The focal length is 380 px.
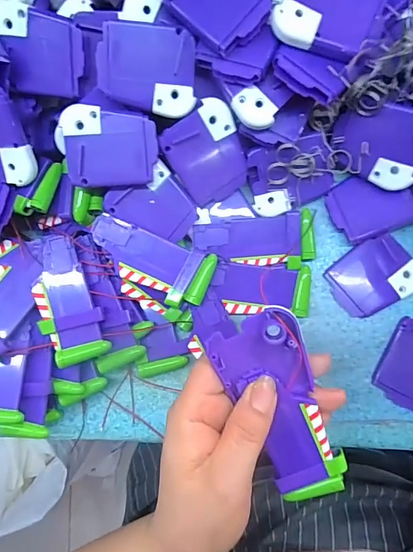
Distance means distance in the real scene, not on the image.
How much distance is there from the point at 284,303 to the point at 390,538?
7.29 inches

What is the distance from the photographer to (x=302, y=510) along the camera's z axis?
301 millimetres

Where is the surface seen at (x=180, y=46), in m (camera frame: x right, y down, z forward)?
(-0.016, -0.143, 0.240)

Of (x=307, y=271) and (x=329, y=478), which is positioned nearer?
(x=329, y=478)

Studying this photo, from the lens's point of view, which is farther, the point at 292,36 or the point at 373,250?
the point at 373,250

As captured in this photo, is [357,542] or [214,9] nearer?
[214,9]

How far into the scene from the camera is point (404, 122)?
25.3 centimetres

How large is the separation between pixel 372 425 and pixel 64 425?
0.238 meters

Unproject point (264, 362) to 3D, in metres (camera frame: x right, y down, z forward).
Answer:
(0.034, 0.050, 0.223)

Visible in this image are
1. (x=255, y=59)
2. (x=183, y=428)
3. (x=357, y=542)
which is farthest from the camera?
(x=357, y=542)

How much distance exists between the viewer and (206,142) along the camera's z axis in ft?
0.868

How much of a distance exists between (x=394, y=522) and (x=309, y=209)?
243mm

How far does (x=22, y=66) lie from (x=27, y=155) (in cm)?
5.8

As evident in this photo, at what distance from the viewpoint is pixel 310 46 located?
23.1 centimetres

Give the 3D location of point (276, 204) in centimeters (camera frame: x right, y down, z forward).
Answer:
(5.3, -5.4, 29.1)

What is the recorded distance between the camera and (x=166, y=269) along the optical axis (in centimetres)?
27.5

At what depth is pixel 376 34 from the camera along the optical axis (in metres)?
0.230

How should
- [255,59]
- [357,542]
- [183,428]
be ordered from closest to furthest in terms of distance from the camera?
[183,428] < [255,59] < [357,542]

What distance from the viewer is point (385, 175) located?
271mm

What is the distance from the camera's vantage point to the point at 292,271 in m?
0.287

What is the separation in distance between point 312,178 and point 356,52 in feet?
0.269

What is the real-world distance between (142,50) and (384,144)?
17.2 cm

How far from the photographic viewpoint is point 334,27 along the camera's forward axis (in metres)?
0.228
